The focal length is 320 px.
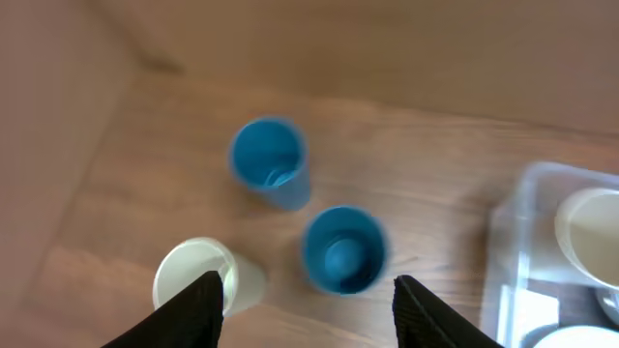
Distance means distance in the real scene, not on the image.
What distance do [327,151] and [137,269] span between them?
366 millimetres

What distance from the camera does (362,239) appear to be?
1.524ft

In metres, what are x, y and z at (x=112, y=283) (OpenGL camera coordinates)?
(-0.319, -0.175, -0.501)

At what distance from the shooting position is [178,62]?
0.611 m

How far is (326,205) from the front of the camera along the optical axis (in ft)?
1.668

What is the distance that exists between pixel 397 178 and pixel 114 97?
556 millimetres

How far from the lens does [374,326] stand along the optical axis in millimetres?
443

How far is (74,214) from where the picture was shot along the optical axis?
55.0 cm

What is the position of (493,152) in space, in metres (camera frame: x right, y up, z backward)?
(0.298, 0.037, -0.508)

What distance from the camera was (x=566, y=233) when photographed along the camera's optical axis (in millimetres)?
276

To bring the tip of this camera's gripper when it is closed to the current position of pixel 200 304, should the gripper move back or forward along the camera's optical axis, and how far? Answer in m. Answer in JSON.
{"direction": "back", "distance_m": 0.019}

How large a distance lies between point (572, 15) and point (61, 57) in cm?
68.9

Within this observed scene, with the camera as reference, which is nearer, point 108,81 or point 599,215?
point 599,215

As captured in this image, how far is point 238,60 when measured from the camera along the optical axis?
0.553 metres

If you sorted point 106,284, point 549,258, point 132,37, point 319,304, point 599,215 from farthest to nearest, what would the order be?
point 132,37 > point 106,284 > point 319,304 > point 549,258 > point 599,215

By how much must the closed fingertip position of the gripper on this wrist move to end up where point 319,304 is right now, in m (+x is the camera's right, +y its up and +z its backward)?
(0.014, -0.157, -0.364)

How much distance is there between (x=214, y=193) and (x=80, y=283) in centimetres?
25.8

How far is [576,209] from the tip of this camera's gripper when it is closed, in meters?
0.295

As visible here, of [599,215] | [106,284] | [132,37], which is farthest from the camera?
[132,37]

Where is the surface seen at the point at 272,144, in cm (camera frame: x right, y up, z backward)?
(-5.3, 4.2, -43.8)

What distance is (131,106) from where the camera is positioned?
24.22 inches

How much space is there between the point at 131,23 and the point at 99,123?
0.194 metres

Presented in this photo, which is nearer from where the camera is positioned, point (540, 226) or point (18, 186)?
point (540, 226)

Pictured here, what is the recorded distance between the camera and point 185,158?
22.22 inches

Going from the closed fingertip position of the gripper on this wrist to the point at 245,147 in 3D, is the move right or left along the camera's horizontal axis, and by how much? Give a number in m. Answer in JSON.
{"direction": "left", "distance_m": 0.083}

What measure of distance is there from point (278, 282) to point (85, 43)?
512 mm

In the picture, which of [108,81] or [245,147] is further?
[108,81]
